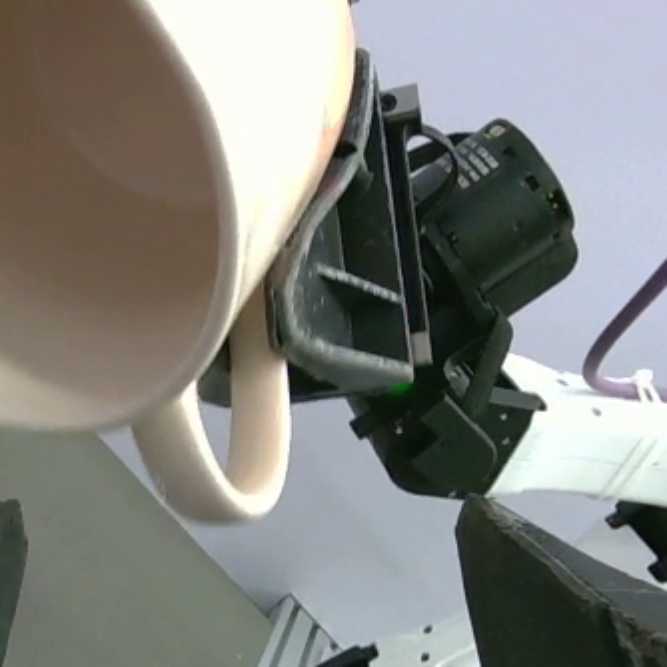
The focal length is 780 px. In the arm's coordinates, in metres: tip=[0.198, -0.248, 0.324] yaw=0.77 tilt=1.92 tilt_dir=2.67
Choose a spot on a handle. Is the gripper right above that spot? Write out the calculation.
Handle: at (202, 490)
Spot straight below the gripper: (236, 517)
Gap right in the image ~ -0.010 m
Gap up in the image ~ -0.003 m
Image right, in the arm's axes = (cos(yaw), sin(yaw)) = (cos(0.77), sin(0.77)) = (0.718, 0.696)
Image up, in the arm's axes = (-sin(yaw), cos(yaw)) = (-0.696, 0.718)
Move = gap right * image right + gap up * image up = -0.010 * (0.718, 0.696) + (-0.003) * (-0.696, 0.718) = (-0.005, -0.009) m
New position = tip + move = (0.198, -0.248) + (-0.005, -0.009) = (0.193, -0.257) m
Distance to move = sqrt((-0.005)**2 + (-0.009)**2) = 0.010 m
Lined up (within 0.02 m)? 0.010 < 0.02, so yes
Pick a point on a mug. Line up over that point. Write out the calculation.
Mug: at (32, 156)
Spot straight below the gripper: (236, 517)
Gap right in the image ~ -0.074 m
Gap up in the image ~ 0.044 m
Image right, in the arm's axes = (cos(yaw), sin(yaw)) = (cos(0.77), sin(0.77)) = (0.718, 0.696)
Image up, in the arm's axes = (-sin(yaw), cos(yaw)) = (-0.696, 0.718)
Move = gap right * image right + gap up * image up = -0.074 * (0.718, 0.696) + 0.044 * (-0.696, 0.718) = (-0.084, -0.020) m
New position = tip + move = (0.198, -0.248) + (-0.084, -0.020) = (0.114, -0.268) m
Distance to move = sqrt((-0.084)**2 + (-0.020)**2) = 0.086 m
Lined up already (within 0.02 m)? 0.086 >= 0.02, so no
